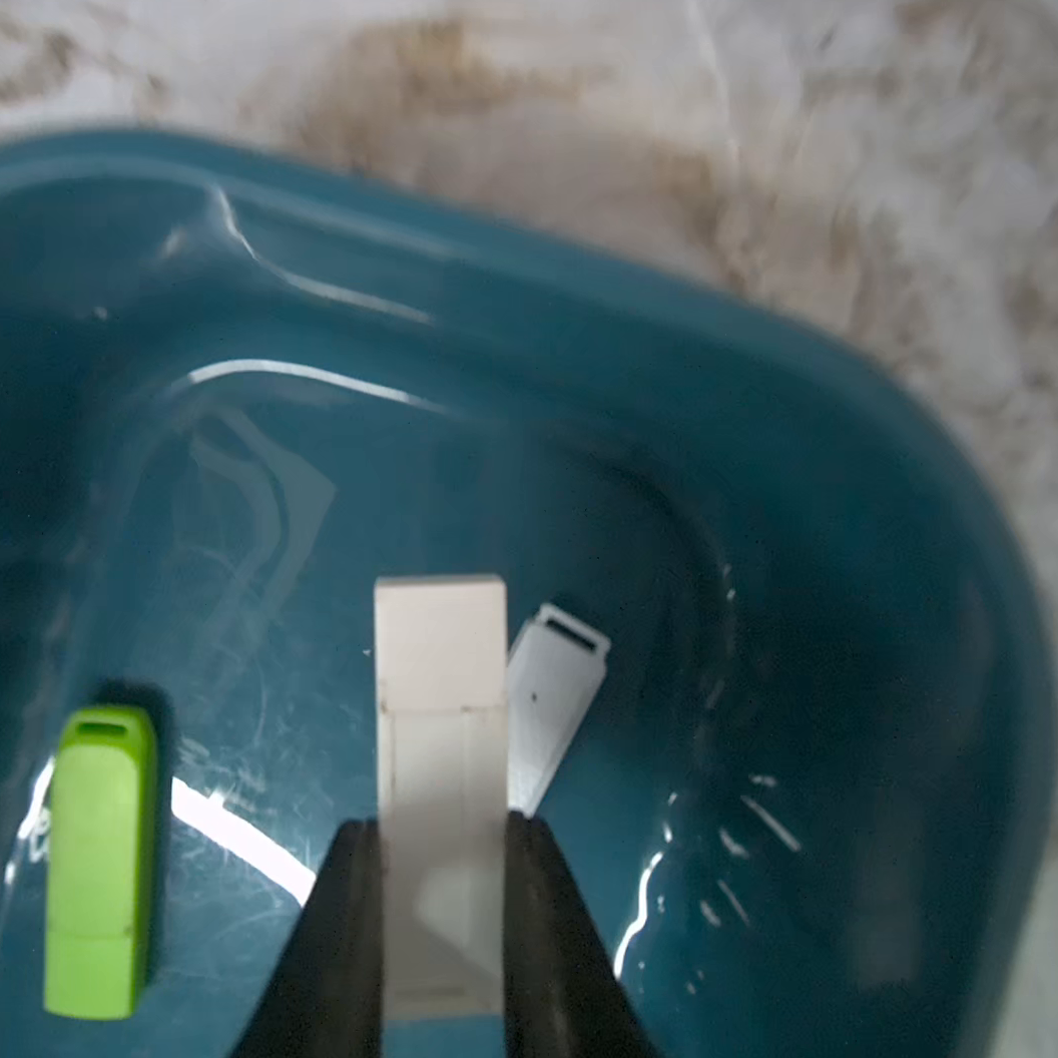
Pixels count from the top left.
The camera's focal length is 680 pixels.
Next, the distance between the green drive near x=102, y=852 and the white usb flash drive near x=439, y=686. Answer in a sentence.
I'd say 9.4cm.
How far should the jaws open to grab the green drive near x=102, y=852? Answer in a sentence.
My estimate is 2.1cm.
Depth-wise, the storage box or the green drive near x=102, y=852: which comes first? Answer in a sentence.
I'd say the storage box.
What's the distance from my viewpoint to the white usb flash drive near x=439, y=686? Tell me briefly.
Estimated at 8.8cm.
